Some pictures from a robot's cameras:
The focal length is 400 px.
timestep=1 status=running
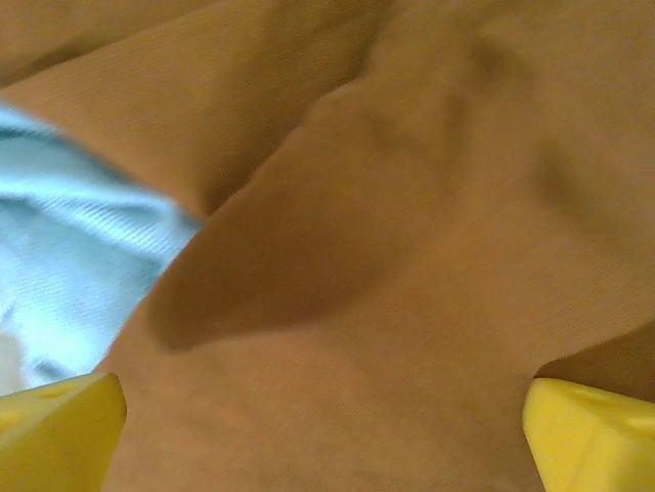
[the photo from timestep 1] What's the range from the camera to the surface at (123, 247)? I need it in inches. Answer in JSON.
{"estimate_in": 4.6}
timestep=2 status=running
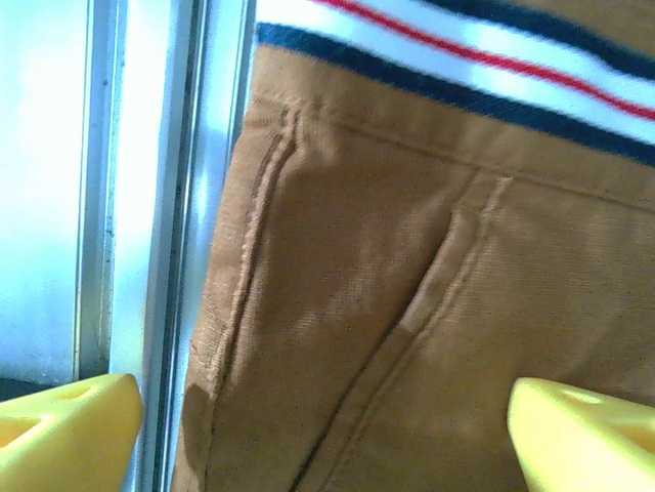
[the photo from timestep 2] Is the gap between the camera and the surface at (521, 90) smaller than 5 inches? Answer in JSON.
{"estimate": true}
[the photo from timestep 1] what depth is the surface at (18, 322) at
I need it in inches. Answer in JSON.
{"estimate_in": 4.8}
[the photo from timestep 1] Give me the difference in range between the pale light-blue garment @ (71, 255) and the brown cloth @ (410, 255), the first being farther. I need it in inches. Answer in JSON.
{"estimate_in": 0.9}
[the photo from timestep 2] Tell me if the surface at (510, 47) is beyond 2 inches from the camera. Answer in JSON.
{"estimate": true}
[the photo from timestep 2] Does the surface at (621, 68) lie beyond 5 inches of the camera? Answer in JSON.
{"estimate": false}
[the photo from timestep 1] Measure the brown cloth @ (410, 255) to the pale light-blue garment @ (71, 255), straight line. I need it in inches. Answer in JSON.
{"estimate_in": 3.8}
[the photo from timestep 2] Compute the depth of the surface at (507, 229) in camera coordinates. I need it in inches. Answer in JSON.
{"estimate_in": 3.5}
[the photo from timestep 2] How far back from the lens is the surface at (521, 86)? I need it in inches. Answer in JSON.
{"estimate_in": 3.4}
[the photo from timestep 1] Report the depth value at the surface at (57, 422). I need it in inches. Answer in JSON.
{"estimate_in": 2.9}
